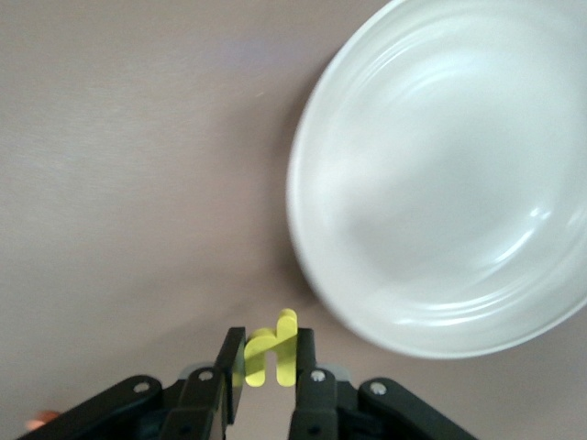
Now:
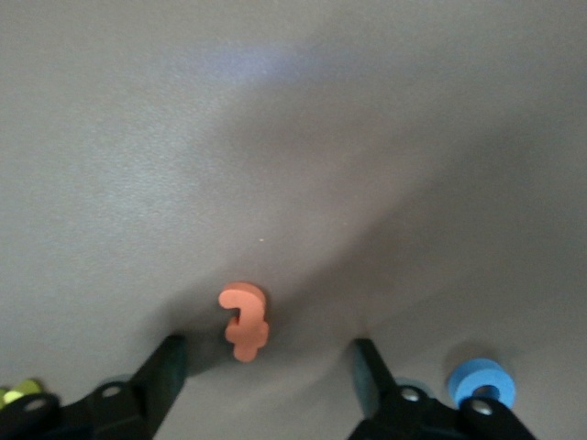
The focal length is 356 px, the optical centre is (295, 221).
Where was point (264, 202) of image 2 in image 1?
[68, 372]
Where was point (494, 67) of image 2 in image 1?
[213, 323]
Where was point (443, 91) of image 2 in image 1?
[182, 330]
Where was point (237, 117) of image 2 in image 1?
[53, 326]
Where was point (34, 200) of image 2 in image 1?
out of view
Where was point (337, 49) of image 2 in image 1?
[119, 301]
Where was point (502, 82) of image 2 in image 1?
[217, 331]
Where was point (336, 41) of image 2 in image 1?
[119, 297]
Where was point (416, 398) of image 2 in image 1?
on the gripper
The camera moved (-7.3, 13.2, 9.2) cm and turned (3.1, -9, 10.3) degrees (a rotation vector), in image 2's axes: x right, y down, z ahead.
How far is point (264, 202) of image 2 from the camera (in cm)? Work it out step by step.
In image 1: (68, 372)
Lens distortion: small
With the camera's turn undone = (68, 372) rotated by (-3.1, 9, -10.3) degrees = (165, 414)
Shift in y = 414 - 202 = 212 px
Pixels from centre = 414 - 221 = 193 px
Depth = (focal length × move down - pixels from centre × move ahead) / shift = (356 × 13.2 - 193 × 9.2) / 212 = (4699.2 - 1775.6) / 212 = 2923.6 / 212 = 13.8 cm
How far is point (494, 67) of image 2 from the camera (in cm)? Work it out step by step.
In image 1: (213, 323)
Lens distortion: small
With the camera's turn undone = (213, 323) rotated by (-3.1, 9, -10.3) degrees = (290, 350)
Shift in y = 350 - 67 = 283 px
Pixels from centre = 350 - 221 = 129 px
Depth = (focal length × move down - pixels from centre × move ahead) / shift = (356 × 13.2 - 129 × 9.2) / 283 = (4699.2 - 1186.8) / 283 = 3512.4 / 283 = 12.4 cm
